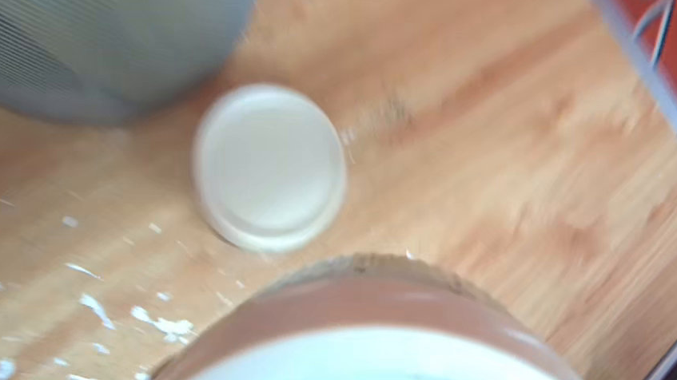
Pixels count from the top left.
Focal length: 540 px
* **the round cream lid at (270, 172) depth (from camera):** 29 cm
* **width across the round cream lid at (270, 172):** 8 cm
